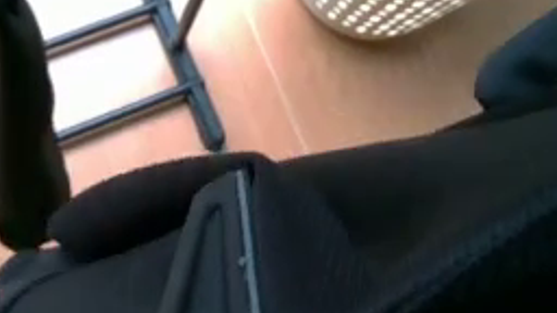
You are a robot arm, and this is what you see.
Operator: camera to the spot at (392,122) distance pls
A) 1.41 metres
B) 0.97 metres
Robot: A
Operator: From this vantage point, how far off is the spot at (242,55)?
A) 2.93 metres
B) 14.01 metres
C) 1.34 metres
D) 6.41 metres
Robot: C
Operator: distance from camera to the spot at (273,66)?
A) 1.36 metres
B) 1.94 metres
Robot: A
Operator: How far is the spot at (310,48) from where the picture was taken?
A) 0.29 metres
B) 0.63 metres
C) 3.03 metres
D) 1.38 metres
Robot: D
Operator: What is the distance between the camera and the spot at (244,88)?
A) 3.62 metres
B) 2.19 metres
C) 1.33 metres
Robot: C
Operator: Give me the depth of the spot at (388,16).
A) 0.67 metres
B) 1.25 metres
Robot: B
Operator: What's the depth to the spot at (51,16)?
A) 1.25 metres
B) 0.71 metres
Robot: A
